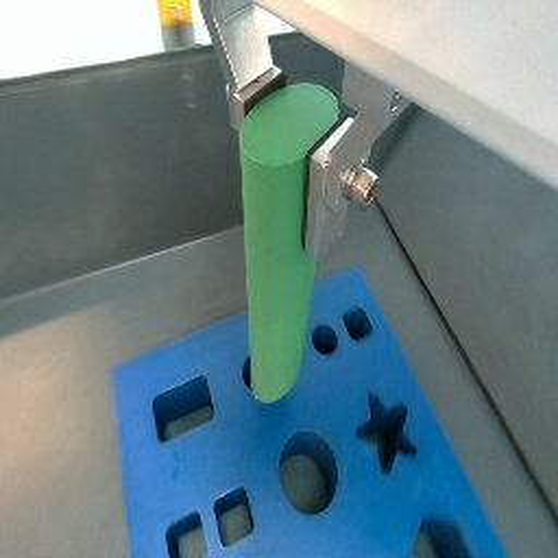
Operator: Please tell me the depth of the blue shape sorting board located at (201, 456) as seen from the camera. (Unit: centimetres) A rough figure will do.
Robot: 24 cm
